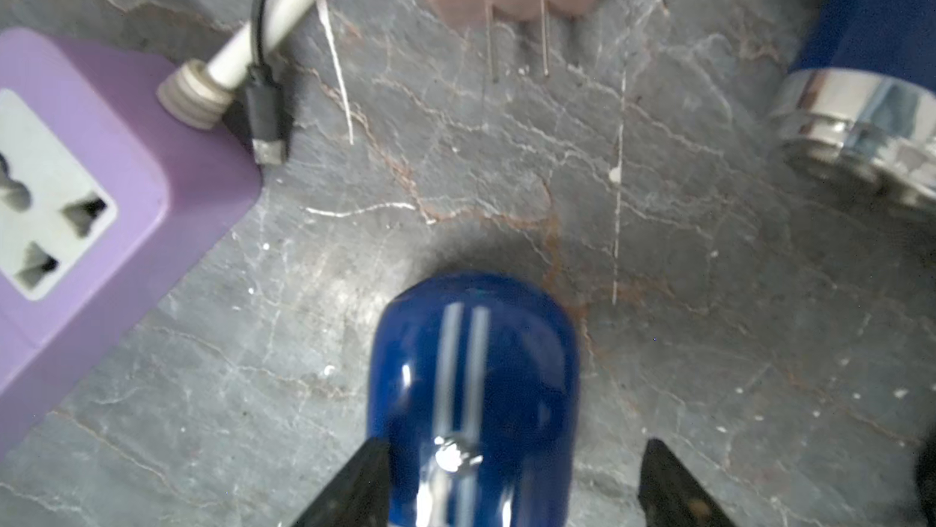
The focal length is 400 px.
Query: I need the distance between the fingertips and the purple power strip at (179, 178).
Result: around 10 cm
